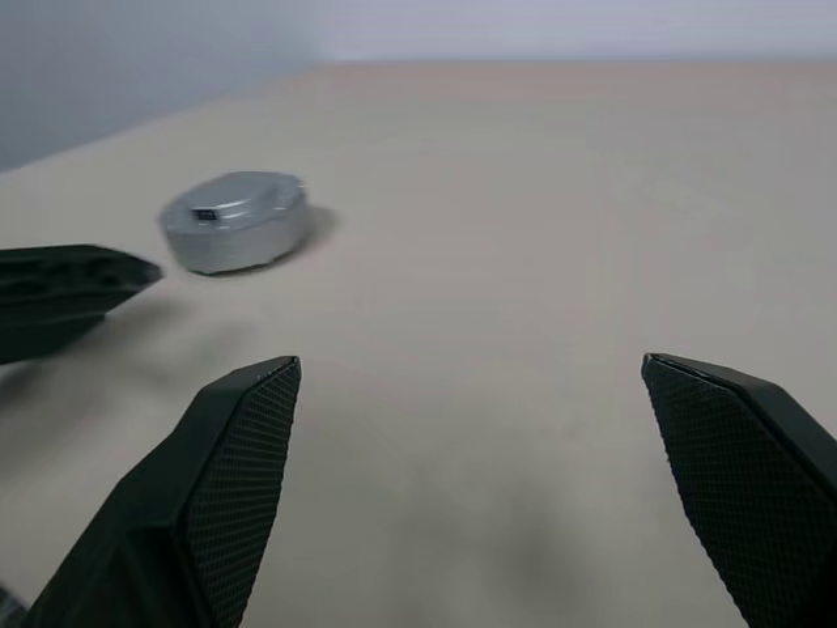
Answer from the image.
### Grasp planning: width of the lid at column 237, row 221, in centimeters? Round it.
9 centimeters.

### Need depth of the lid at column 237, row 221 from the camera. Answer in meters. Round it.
0.30 meters.

